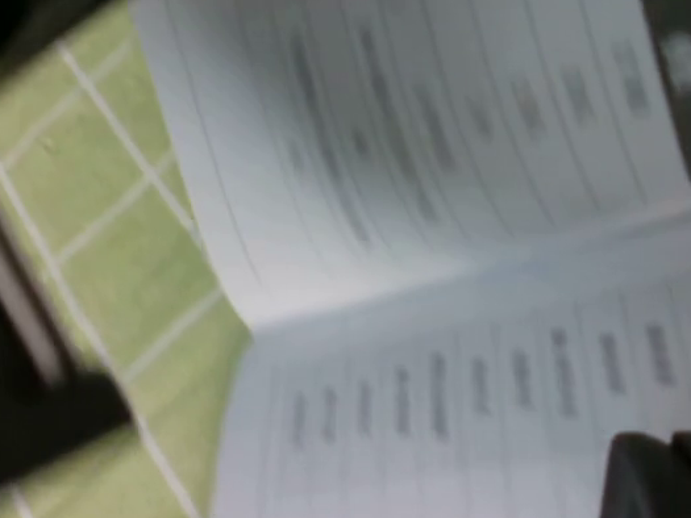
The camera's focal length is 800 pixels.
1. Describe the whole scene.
An open booklet with white pages, thin ruled lines and blurred dark writing lies on a green surface marked with a white grid. Dark, out-of-focus shapes show along the left side and in the lower right corner. The whole image is too blurry for the writing to be read.
2. Tell me the distance from the camera to the surface at column 460, row 80.
0.184 metres
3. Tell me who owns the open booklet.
I can't tell who owns it from the photo.
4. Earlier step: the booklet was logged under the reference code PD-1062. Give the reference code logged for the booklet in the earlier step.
PD-1062
5. Can you see whether the surface at column 8, row 513 or the table page seen at column 481, row 381 is farther from the camera?
The surface at column 8, row 513
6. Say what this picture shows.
A blurry view of an open book or booklet with lined pages of dark text, lying on a green surface with white grid lines.
